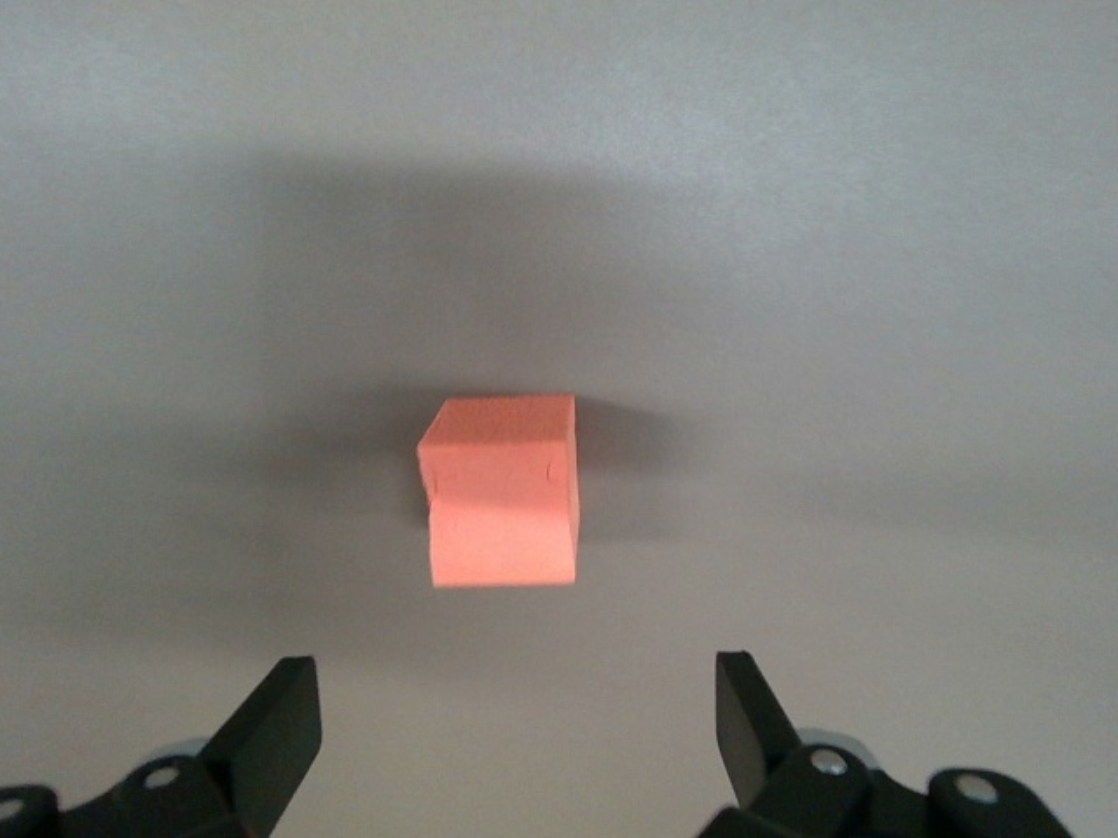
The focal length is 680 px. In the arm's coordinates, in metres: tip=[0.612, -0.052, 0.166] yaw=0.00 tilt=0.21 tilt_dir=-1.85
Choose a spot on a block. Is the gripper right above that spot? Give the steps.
Block: at (502, 491)
Where the gripper would land: (549, 486)
Error right in the picture ≈ -0.019 m
Error up in the picture ≈ -0.003 m
Picture right, in the arm's axes = (cos(yaw), sin(yaw)) = (cos(0.00), sin(0.00)) = (1.000, 0.000)
Picture up, in the arm's axes = (-sin(yaw), cos(yaw)) = (0.000, 1.000)
Move = error right × picture right + error up × picture up = -0.019 × (1.000, 0.000) + (-0.003) × (0.000, 1.000) = (-0.019, -0.003) m
Target = tip + move = (0.612, -0.052) + (-0.019, -0.003) = (0.593, -0.055) m
Length of the move = √((-0.019)² + (-0.003)²) = 0.019 m
Lined up (within 0.02 m)? 0.019 < 0.02, so yes
